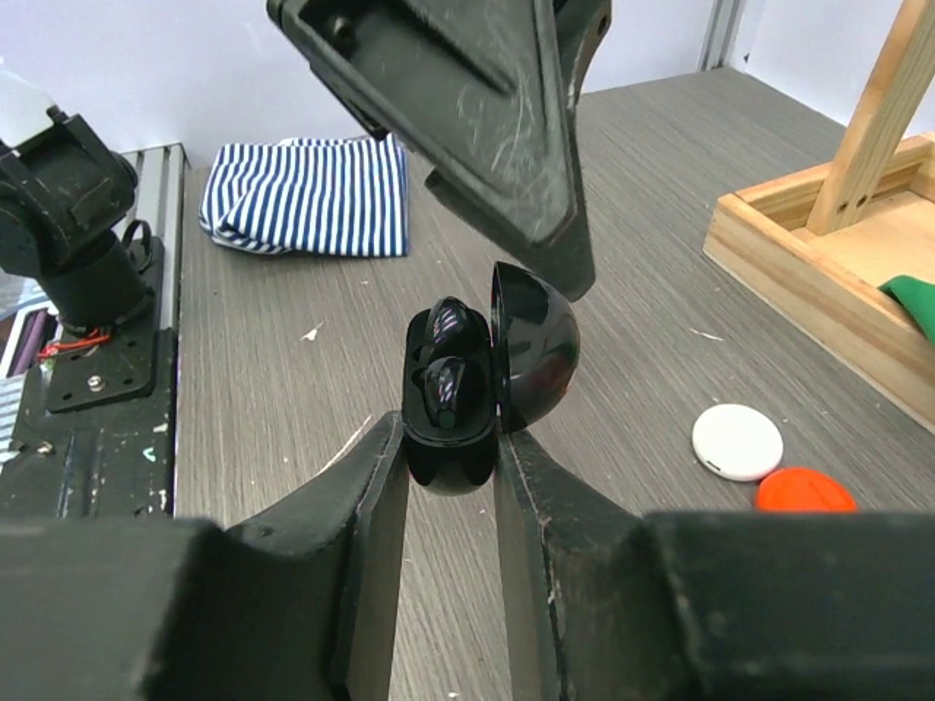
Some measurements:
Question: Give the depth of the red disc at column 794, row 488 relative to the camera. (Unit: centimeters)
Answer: Close to 30.3 centimeters.

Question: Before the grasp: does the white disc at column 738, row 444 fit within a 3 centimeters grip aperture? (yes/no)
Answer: no

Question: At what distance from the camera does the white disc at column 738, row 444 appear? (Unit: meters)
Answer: Somewhere near 0.330 meters.

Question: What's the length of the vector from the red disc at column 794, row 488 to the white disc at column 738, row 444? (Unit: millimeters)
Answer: roughly 37 millimeters

